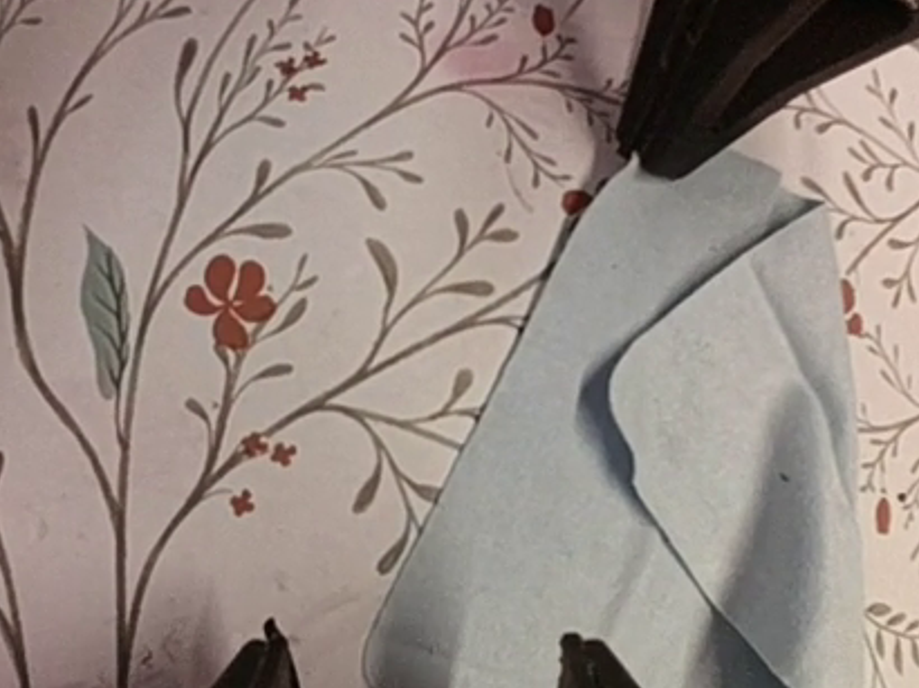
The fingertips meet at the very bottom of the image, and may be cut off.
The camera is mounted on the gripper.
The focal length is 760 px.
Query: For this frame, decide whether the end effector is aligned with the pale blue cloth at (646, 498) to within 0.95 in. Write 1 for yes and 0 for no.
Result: 0
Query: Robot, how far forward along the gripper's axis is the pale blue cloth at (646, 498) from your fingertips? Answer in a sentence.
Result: The along-axis distance from the fingertips to the pale blue cloth at (646, 498) works out to 42 mm.
